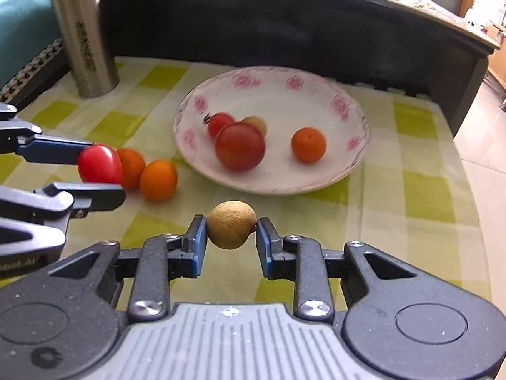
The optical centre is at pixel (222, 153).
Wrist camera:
[request] position of the steel flask wrt camera, x right, y down, z forward, units millimeters?
[reply] (-173, -151, 285)
